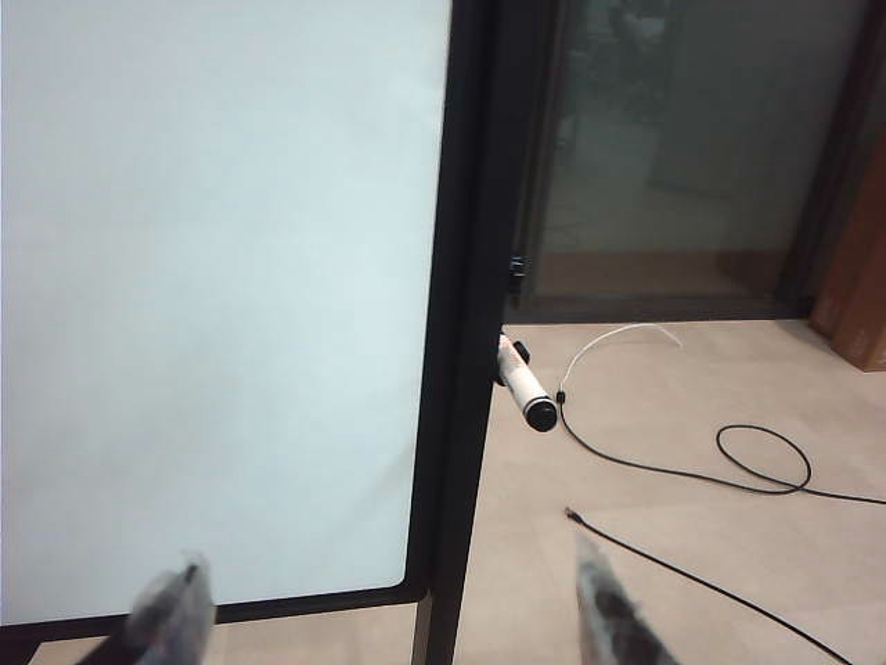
[request] The whiteboard at (219,162) within 400 mm of the fingers' ends?
[reply] yes
